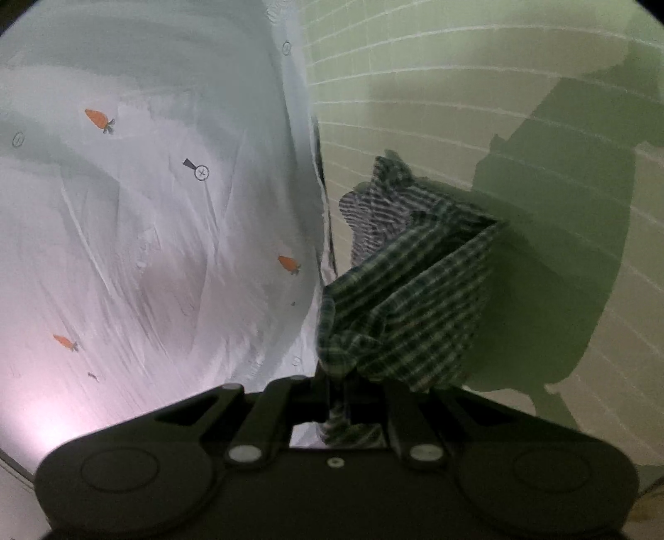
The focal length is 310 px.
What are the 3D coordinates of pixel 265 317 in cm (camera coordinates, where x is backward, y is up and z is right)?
(-69.1, -6.6, -16.8)

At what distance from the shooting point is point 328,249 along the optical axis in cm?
67.5

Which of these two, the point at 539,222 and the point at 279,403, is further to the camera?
the point at 539,222

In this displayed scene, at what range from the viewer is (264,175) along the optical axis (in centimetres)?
53.0

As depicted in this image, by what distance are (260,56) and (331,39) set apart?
15.9 cm

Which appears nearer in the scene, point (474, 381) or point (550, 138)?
point (550, 138)

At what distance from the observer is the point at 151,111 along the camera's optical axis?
367mm

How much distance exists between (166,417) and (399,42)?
1.209ft

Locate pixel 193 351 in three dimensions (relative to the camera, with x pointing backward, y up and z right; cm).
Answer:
(-63.5, -14.3, -33.1)

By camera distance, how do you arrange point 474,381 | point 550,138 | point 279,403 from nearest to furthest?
point 279,403 < point 550,138 < point 474,381

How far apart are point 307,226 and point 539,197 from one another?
498 mm

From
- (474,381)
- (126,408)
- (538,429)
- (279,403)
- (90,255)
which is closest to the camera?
(538,429)

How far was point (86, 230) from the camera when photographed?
0.40 meters

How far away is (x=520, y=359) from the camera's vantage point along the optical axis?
0.28 m

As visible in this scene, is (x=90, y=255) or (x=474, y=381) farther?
(x=90, y=255)

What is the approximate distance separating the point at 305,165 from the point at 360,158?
18.1 cm

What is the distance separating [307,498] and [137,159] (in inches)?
21.38

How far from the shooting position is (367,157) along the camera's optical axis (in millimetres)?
414

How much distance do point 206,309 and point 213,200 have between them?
23.2 centimetres

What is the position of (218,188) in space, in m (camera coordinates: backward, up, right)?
(-0.494, 0.175, -0.212)

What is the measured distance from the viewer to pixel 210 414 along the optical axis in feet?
0.23

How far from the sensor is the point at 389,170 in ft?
1.15

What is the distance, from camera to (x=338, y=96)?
406 mm
